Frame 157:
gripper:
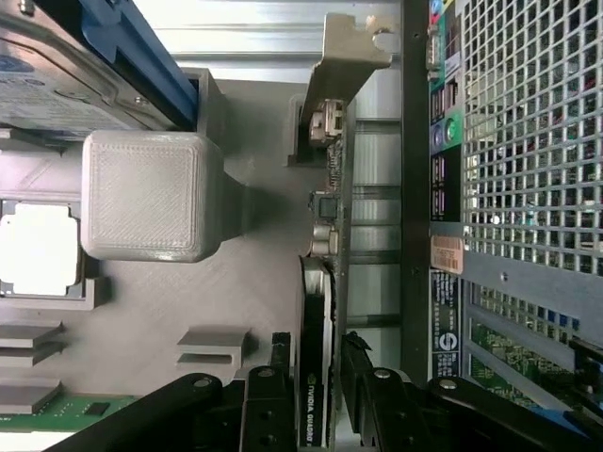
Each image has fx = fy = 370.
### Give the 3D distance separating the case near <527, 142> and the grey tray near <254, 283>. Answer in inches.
around 6.1 inches

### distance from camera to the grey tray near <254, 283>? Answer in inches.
around 8.7 inches

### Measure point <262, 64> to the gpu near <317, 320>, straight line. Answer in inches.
around 6.4 inches

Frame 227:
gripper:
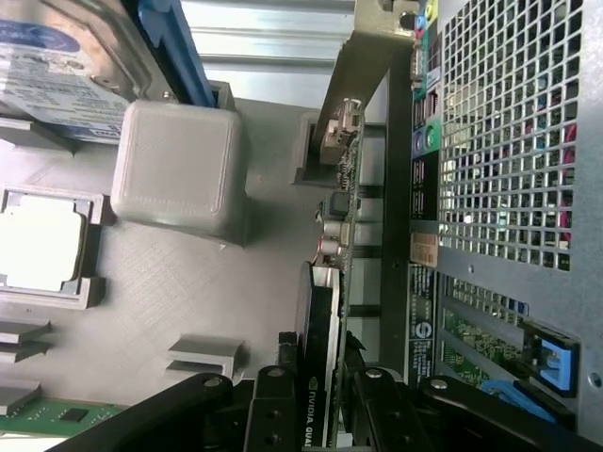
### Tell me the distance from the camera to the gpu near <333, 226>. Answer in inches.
around 5.6 inches

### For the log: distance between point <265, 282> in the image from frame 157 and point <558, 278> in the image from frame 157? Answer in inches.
around 5.9 inches

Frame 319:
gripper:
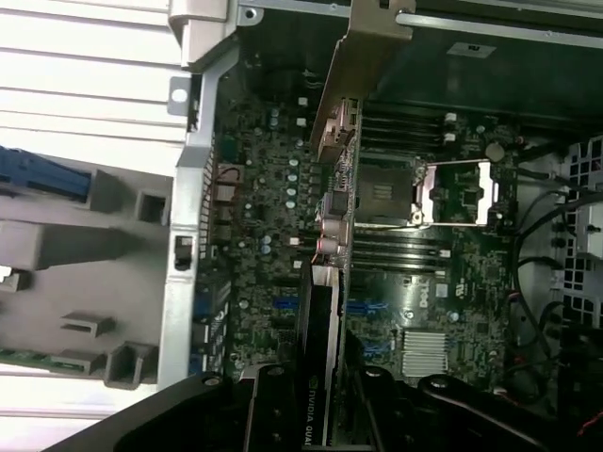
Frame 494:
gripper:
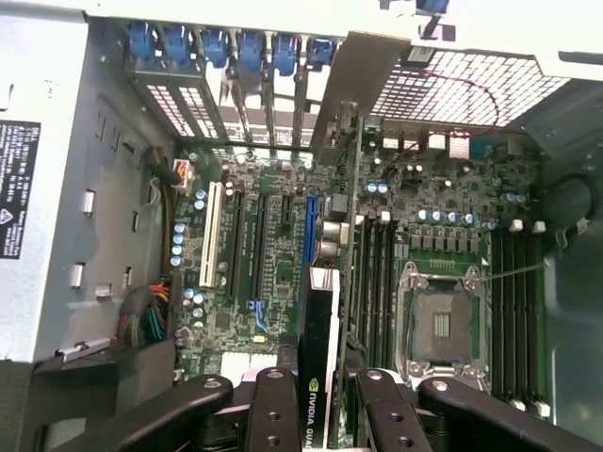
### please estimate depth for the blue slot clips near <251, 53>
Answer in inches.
around 8.2 inches

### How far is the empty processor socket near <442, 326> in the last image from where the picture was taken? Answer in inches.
around 12.2 inches

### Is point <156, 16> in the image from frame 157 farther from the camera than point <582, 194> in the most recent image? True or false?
false

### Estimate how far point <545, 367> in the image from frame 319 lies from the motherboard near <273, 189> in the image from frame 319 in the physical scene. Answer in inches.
around 12.4 inches

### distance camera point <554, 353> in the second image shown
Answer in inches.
around 4.2 inches

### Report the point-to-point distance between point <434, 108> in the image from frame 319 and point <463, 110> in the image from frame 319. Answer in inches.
around 1.2 inches

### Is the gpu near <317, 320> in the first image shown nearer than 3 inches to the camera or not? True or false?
false

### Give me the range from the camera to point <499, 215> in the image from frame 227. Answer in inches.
around 5.5 inches

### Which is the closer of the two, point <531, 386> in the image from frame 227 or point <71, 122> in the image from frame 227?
point <531, 386> in the image from frame 227

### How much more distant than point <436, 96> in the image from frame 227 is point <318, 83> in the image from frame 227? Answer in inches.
around 1.7 inches

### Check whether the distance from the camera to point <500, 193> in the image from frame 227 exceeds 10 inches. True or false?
false

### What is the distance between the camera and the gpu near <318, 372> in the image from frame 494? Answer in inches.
around 4.9 inches

